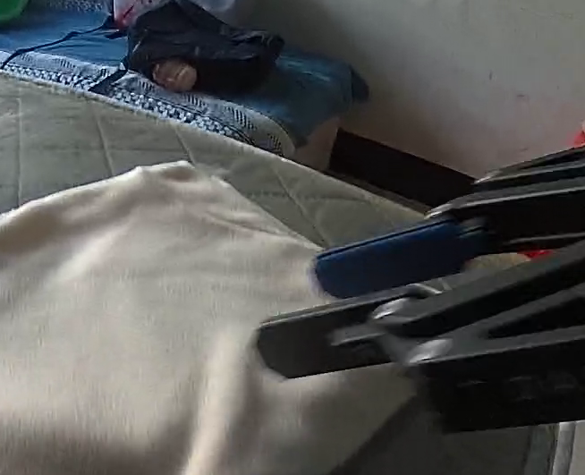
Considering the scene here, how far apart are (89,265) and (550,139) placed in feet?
5.915

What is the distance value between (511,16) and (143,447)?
1.835 meters

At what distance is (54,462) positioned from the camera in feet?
0.532

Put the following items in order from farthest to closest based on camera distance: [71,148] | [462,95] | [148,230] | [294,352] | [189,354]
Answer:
1. [462,95]
2. [71,148]
3. [148,230]
4. [189,354]
5. [294,352]

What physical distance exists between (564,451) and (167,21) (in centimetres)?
153.6

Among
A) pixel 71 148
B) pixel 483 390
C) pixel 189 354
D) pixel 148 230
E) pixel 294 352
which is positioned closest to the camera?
pixel 483 390

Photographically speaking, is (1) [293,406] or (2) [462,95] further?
(2) [462,95]

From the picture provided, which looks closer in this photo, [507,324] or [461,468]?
[507,324]

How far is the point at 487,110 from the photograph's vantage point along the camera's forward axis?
1.868 m

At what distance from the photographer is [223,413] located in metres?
0.187

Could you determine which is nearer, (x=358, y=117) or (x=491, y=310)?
(x=491, y=310)

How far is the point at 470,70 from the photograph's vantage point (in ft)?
6.067

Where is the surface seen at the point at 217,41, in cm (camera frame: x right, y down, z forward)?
(-17.2, -48.6, 158.6)

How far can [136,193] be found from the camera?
290 mm

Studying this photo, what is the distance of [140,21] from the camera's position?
1545 millimetres

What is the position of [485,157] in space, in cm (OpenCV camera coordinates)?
(57.7, -24.7, 192.7)

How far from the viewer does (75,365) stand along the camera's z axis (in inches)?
7.76

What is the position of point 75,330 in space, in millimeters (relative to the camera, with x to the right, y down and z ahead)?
(-72, 30, 213)

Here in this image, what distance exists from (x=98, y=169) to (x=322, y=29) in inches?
68.69

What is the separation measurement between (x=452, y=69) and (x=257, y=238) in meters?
1.735

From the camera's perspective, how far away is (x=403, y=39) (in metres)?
1.898

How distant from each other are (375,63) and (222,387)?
6.162ft

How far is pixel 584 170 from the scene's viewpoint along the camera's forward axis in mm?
204
